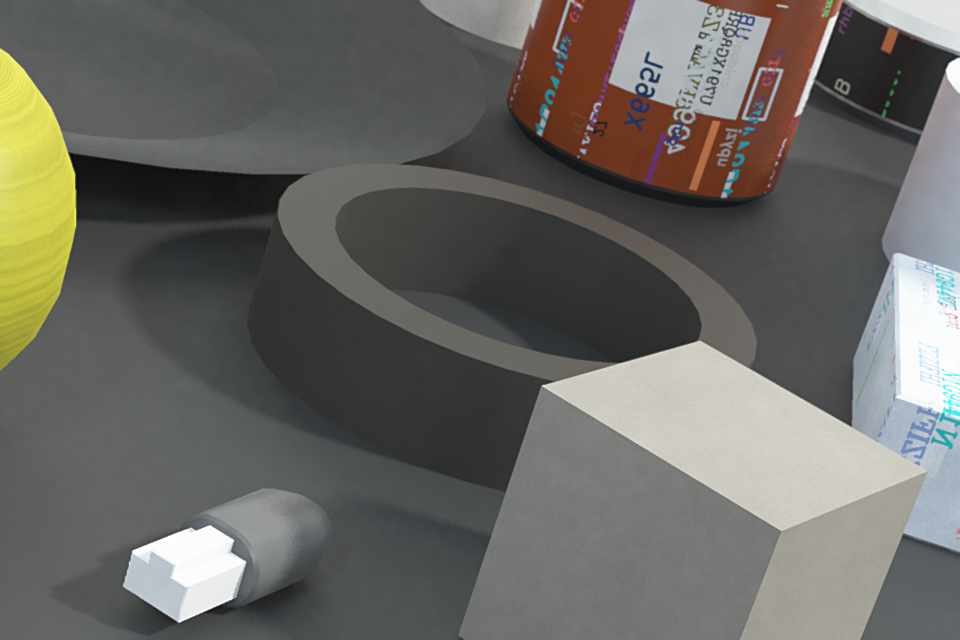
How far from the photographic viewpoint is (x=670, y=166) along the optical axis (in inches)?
25.83

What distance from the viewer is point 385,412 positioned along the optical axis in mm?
488

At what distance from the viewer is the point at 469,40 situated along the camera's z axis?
0.741 meters

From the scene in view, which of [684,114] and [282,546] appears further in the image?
[684,114]

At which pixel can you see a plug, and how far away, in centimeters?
(231,554), 41.7 centimeters

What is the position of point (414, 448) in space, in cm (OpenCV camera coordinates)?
(-1.2, 2.4, 48.8)

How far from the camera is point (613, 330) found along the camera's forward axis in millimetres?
560

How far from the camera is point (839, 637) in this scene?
0.436m

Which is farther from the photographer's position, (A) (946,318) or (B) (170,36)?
(B) (170,36)

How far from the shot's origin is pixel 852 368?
1.961ft

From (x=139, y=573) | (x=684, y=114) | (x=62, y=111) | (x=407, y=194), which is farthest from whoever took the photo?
(x=684, y=114)

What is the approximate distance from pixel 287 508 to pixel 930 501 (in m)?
0.150

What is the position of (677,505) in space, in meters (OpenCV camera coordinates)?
(0.030, 0.028, 0.406)

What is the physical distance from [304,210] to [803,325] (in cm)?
14.5

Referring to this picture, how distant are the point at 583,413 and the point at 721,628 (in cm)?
4.0

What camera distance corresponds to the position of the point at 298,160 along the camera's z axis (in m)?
0.569

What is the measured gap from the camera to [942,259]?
2.141 feet

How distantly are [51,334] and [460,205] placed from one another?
0.338ft
